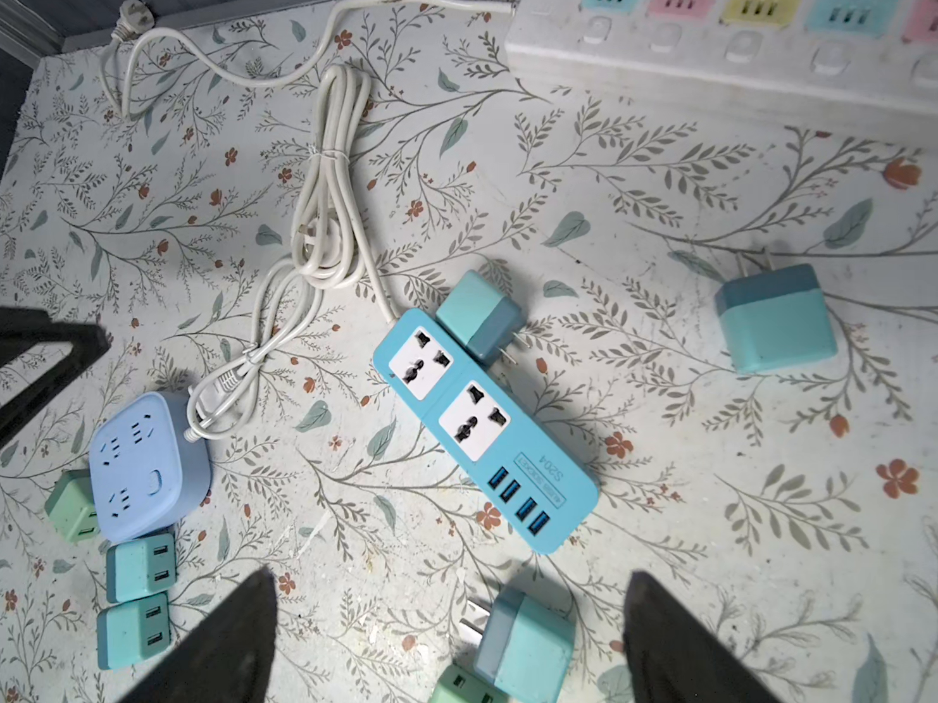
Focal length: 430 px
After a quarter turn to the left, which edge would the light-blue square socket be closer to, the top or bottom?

bottom

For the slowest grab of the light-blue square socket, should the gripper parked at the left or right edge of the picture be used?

right

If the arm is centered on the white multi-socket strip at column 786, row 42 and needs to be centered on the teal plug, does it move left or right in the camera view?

left

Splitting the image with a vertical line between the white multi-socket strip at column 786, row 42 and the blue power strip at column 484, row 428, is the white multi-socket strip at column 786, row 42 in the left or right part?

right

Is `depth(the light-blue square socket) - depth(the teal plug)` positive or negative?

positive

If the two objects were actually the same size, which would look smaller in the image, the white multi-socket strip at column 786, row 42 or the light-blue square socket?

the light-blue square socket

